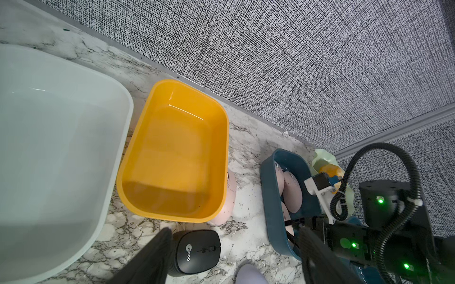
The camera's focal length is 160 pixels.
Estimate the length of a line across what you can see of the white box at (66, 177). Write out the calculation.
True span ≈ 24.4 cm
Edges: (66, 60), (66, 267)
Apparent span = 267 - 60 = 207 px
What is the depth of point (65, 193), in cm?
21.2
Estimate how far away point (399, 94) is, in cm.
50.9
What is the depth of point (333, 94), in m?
0.512
